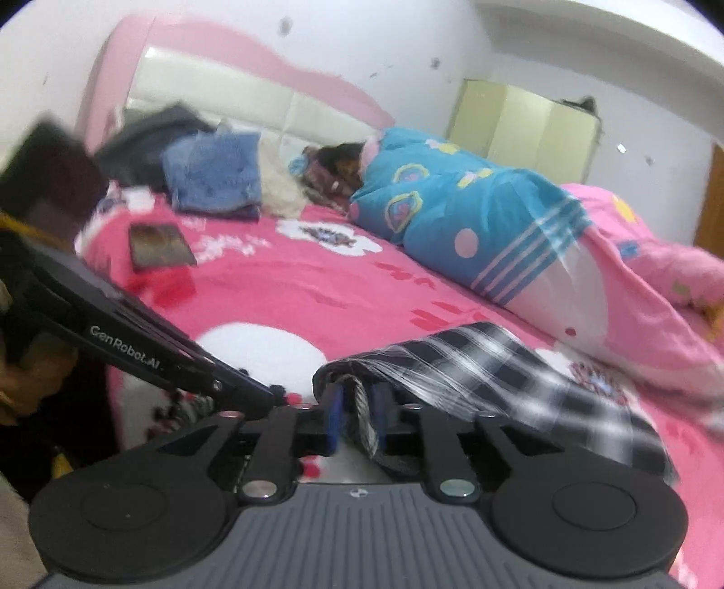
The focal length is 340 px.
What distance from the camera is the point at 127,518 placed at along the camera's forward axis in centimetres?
4.0

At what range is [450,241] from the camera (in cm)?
67.3

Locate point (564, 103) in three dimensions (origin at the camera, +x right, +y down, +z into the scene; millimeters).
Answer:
(1440, -1454, 1703)

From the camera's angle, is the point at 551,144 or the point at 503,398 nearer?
the point at 503,398

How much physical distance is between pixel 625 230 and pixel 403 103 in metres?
1.580

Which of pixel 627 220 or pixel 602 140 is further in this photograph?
pixel 602 140

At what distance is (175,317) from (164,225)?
24.4cm

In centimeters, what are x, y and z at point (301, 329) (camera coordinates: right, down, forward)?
(-5.3, 1.7, 30.7)

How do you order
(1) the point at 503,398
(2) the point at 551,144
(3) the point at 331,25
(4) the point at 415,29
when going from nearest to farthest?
1. (1) the point at 503,398
2. (3) the point at 331,25
3. (4) the point at 415,29
4. (2) the point at 551,144

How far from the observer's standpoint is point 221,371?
14.6 cm

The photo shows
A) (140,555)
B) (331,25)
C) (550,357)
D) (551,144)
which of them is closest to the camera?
(140,555)

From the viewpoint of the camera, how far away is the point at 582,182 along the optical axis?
184.2 centimetres

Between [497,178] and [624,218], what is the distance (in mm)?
419

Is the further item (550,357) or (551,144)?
(551,144)

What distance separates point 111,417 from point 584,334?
0.671m

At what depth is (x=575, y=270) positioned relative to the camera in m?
0.488

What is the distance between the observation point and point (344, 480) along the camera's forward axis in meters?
0.169

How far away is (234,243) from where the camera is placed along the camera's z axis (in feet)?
1.529

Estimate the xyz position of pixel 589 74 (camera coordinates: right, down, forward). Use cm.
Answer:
(190.6, -196.0, 176.2)

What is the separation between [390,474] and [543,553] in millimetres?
155

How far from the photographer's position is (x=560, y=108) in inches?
67.86

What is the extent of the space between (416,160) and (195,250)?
0.822 metres

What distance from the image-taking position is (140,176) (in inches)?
22.88
